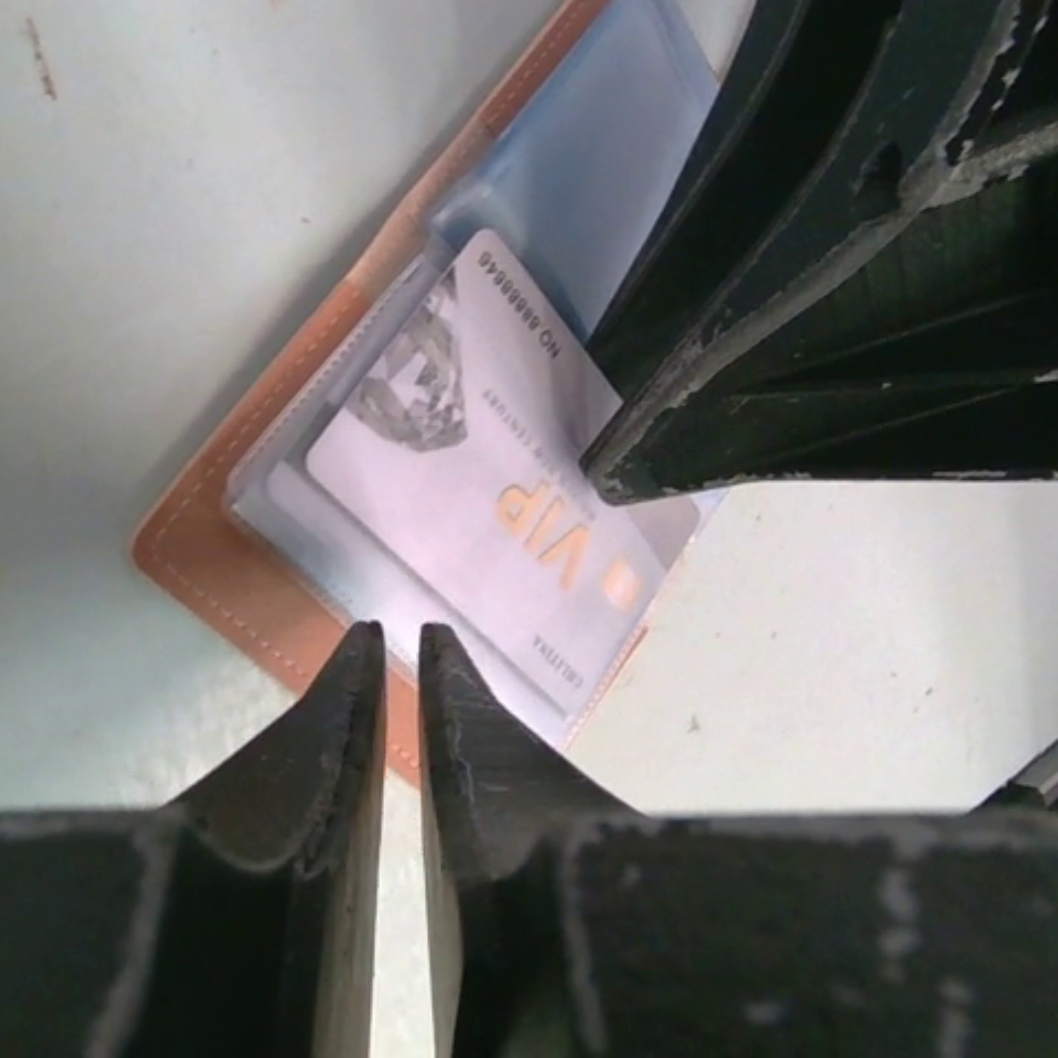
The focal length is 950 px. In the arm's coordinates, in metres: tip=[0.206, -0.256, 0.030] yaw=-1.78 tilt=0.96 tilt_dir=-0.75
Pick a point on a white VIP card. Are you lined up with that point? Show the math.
White VIP card: at (448, 450)
Where the gripper would land, going straight down: (321, 621)
Gap right in the image ≈ 0.020 m
Gap up in the image ≈ 0.031 m
Image right, in the arm's axes = (cos(yaw), sin(yaw)) = (cos(-1.78), sin(-1.78)) = (-0.208, -0.978)
Image up, in the arm's axes = (-sin(yaw), cos(yaw)) = (0.978, -0.208)
Move = gap right × image right + gap up × image up = 0.020 × (-0.208, -0.978) + 0.031 × (0.978, -0.208) = (0.026, -0.026) m
New position = tip + move = (0.206, -0.256) + (0.026, -0.026) = (0.232, -0.282) m
Distance to move = √(0.026² + (-0.026)²) = 0.037 m
Lined up (within 0.02 m)? 0.037 ≥ 0.02, so no
